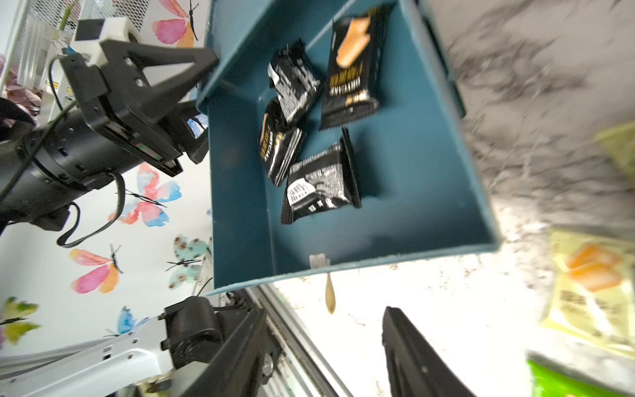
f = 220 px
To center on the green packet located at (552,383), the arm must translate right.
Straight-line range from the fingertips to the black cookie packet located at (349,104): 12.5 centimetres.
For the arm to point straight at the green packet located at (552,383), its up/down shift in the gripper's own frame is 10.5 centimetres down.
The gripper's remaining advance to be level with the green packet located at (552,383) is 3.0 centimetres.
